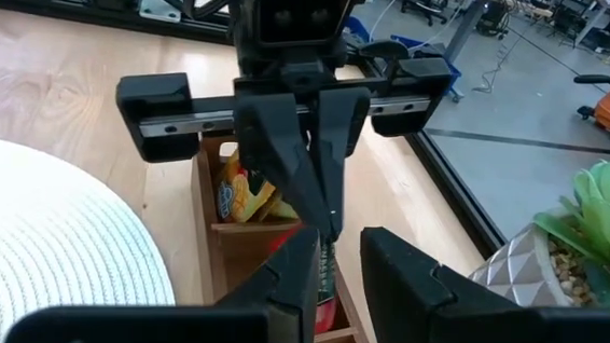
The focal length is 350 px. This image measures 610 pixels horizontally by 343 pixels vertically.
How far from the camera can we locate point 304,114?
7.51 inches

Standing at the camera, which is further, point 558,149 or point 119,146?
point 558,149

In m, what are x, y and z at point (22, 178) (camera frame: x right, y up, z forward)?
(-0.207, -0.005, 0.253)

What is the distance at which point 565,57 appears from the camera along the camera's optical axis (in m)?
3.736

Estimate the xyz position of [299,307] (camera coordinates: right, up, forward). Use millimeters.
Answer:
(-1, -23, 58)

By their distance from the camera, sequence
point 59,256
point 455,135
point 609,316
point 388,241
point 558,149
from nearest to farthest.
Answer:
point 609,316 < point 388,241 < point 59,256 < point 455,135 < point 558,149

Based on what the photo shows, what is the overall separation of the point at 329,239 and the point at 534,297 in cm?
9.3

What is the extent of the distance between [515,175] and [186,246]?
2292 mm

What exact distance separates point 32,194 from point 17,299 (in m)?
0.081

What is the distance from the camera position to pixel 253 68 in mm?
188

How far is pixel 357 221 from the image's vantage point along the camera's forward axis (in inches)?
12.48

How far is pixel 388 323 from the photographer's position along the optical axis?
0.080 metres

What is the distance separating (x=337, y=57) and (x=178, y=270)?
0.172m

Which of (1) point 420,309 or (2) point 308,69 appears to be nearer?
(1) point 420,309

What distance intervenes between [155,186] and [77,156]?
69 mm

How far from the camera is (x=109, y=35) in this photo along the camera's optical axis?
0.429m

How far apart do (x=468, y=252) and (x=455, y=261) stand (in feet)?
0.073

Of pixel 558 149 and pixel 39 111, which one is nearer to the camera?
pixel 39 111

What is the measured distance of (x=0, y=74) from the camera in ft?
1.068

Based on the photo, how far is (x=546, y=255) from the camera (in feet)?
0.515

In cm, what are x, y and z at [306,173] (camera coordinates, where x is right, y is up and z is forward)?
(0.1, -0.1, 16.8)

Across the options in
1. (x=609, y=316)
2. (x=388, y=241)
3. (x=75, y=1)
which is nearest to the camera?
(x=609, y=316)

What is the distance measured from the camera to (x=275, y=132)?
0.172m
